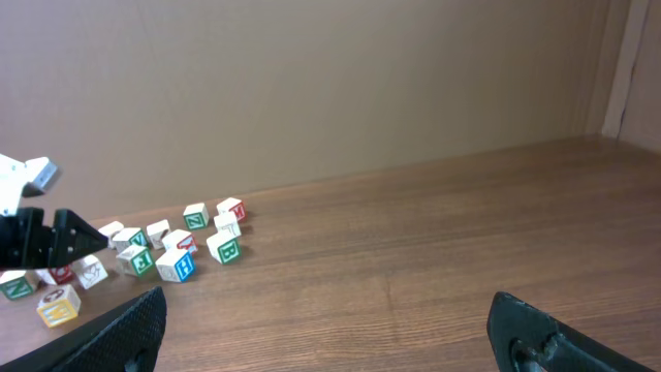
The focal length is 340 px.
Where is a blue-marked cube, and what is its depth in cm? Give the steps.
Location: (176, 264)
Endpoints: (156, 265), (194, 265)
Span in the image = 194 - 156 = 38 px
Real span ≈ 4.5 cm
Distance = focal length × real span / span in the image = 340 × 4.5 / 38 = 40.3 cm
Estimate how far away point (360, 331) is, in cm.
31.3
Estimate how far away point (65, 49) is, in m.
0.52
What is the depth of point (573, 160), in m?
0.56
